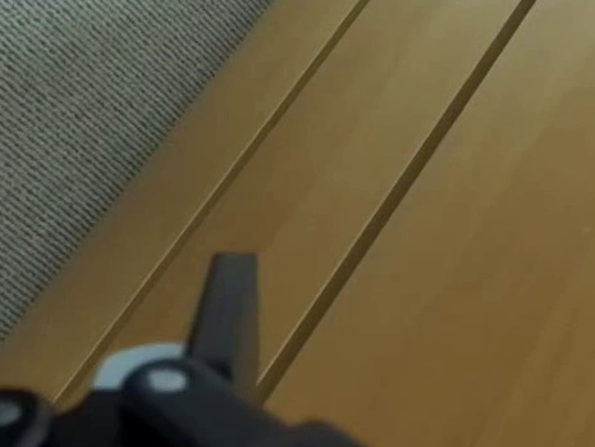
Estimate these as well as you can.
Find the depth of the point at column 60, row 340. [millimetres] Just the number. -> 721
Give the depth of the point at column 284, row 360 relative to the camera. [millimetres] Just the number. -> 454
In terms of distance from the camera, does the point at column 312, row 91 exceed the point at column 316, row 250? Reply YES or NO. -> YES
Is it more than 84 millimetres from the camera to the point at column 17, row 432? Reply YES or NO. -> YES
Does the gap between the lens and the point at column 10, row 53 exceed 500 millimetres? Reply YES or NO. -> YES
